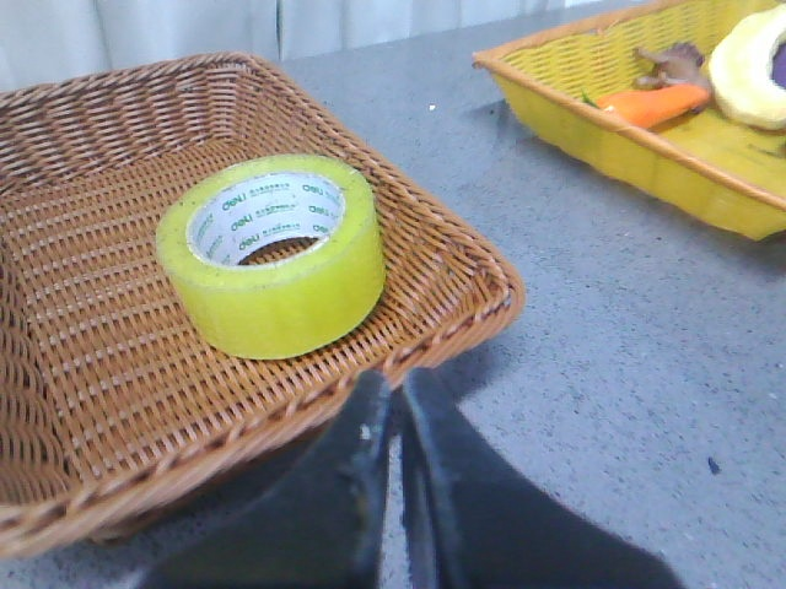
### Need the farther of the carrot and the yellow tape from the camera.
the carrot

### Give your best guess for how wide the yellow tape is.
approximately 0.101 m

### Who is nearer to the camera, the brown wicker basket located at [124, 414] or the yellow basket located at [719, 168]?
the brown wicker basket

